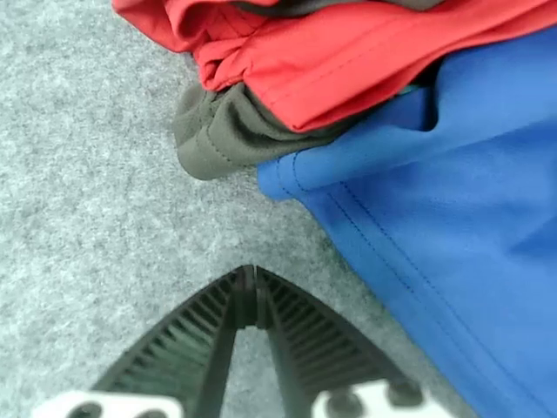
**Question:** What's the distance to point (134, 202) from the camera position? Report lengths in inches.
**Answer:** That's 6 inches.

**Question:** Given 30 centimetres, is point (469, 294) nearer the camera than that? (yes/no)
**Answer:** Yes.

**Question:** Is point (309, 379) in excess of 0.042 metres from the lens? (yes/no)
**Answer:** Yes.

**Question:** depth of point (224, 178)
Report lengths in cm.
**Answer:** Roughly 17 centimetres.

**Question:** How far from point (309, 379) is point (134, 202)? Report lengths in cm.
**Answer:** ~11 centimetres

